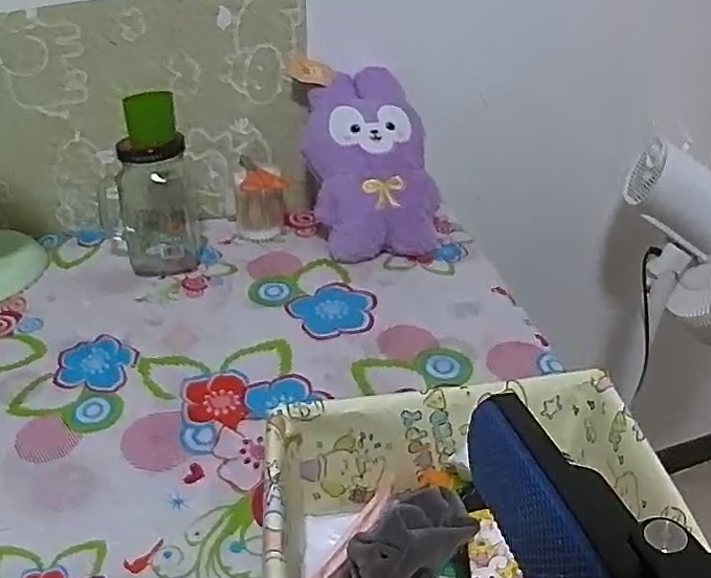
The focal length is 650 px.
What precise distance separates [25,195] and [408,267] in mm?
473

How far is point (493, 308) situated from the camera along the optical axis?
23.70 inches

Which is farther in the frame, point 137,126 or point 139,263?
point 139,263

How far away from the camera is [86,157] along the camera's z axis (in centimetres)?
71.5

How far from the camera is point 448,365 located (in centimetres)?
52.7

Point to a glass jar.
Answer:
(158,213)

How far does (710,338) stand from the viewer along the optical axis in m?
0.755

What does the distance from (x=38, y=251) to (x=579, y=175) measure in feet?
2.350

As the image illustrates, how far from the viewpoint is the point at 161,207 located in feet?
2.040

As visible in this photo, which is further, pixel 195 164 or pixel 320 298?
pixel 195 164

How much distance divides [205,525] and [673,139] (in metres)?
0.839

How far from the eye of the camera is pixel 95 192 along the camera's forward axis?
73.8cm

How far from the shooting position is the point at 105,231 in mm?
746

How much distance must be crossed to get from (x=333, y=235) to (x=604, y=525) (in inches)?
23.85

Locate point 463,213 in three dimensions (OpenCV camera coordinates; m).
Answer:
(0.146, -0.098, 0.854)

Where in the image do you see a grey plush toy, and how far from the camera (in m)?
[409,553], 0.248 m

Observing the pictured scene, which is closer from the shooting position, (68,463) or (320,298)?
(68,463)

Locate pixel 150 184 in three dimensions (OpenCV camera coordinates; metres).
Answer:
(-0.202, -0.102, 0.609)

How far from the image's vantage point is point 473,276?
2.148 ft

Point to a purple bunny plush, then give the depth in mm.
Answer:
(373,171), 666 mm
